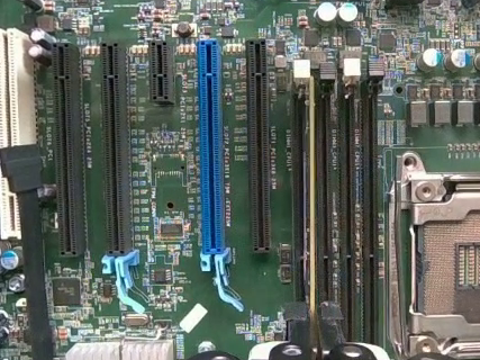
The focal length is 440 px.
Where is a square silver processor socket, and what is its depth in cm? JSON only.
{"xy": [476, 259], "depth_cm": 20.1}
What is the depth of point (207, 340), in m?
0.201
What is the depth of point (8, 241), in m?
0.193
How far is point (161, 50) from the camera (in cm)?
18.8
